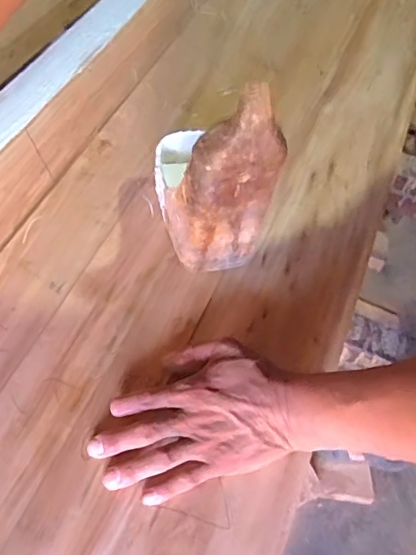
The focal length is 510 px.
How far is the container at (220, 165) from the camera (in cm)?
51.1
